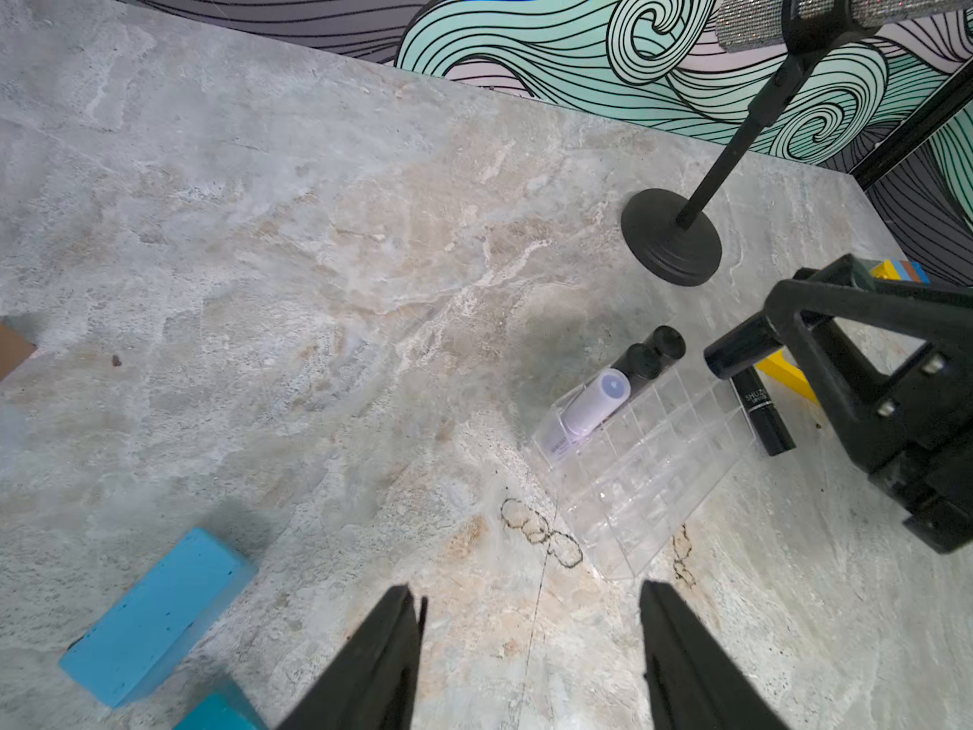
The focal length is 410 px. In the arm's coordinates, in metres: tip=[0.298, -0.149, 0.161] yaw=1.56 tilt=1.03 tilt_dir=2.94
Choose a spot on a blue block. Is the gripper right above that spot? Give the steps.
Blue block: pixel (155, 615)
Going straight down, the gripper lands at: (446, 618)
Error right in the image ≈ -0.122 m
Error up in the image ≈ 0.000 m
Image right, in the arm's axes = (cos(yaw), sin(yaw)) = (cos(1.56), sin(1.56)) = (0.011, 1.000)
Image up, in the arm's axes = (-sin(yaw), cos(yaw)) = (-1.000, 0.011)
Move = error right × image right + error up × image up = -0.122 × (0.011, 1.000) + 0.000 × (-1.000, 0.011) = (-0.001, -0.122) m
Target = tip + move = (0.298, -0.149) + (-0.001, -0.122) = (0.297, -0.271) m
Length of the move = √((-0.001)² + (-0.122)²) = 0.122 m
Lined up (within 0.02 m)? 0.122 ≥ 0.02, so no
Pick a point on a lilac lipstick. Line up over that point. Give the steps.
Lilac lipstick: pixel (593, 403)
Going straight down, the gripper lands at: (446, 618)
Error right in the image ≈ 0.049 m
Error up in the image ≈ 0.083 m
Image right, in the arm's axes = (cos(yaw), sin(yaw)) = (cos(1.56), sin(1.56)) = (0.011, 1.000)
Image up, in the arm's axes = (-sin(yaw), cos(yaw)) = (-1.000, 0.011)
Move = error right × image right + error up × image up = 0.049 × (0.011, 1.000) + 0.083 × (-1.000, 0.011) = (-0.082, 0.050) m
Target = tip + move = (0.298, -0.149) + (-0.082, 0.050) = (0.216, -0.099) m
Length of the move = √((-0.082)² + 0.050²) = 0.096 m
Lined up before moving (within 0.02 m)? 0.096 ≥ 0.02, so no
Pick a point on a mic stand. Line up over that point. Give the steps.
Mic stand: pixel (669, 238)
Going straight down, the gripper lands at: (446, 618)
Error right in the image ≈ 0.181 m
Error up in the image ≈ 0.302 m
Image right, in the arm's axes = (cos(yaw), sin(yaw)) = (cos(1.56), sin(1.56)) = (0.011, 1.000)
Image up, in the arm's axes = (-sin(yaw), cos(yaw)) = (-1.000, 0.011)
Move = error right × image right + error up × image up = 0.181 × (0.011, 1.000) + 0.302 × (-1.000, 0.011) = (-0.300, 0.184) m
Target = tip + move = (0.298, -0.149) + (-0.300, 0.184) = (-0.002, 0.035) m
Length of the move = √((-0.300)² + 0.184²) = 0.352 m
Lined up before moving (within 0.02 m)? 0.352 ≥ 0.02, so no
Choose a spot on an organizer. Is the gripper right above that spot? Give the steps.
Organizer: pixel (642, 482)
Going straight down, the gripper lands at: (446, 618)
Error right in the image ≈ 0.132 m
Error up in the image ≈ 0.081 m
Image right, in the arm's axes = (cos(yaw), sin(yaw)) = (cos(1.56), sin(1.56)) = (0.011, 1.000)
Image up, in the arm's axes = (-sin(yaw), cos(yaw)) = (-1.000, 0.011)
Move = error right × image right + error up × image up = 0.132 × (0.011, 1.000) + 0.081 × (-1.000, 0.011) = (-0.080, 0.133) m
Target = tip + move = (0.298, -0.149) + (-0.080, 0.133) = (0.218, -0.016) m
Length of the move = √((-0.080)² + 0.133²) = 0.155 m
Lined up (within 0.02 m)? 0.155 ≥ 0.02, so no
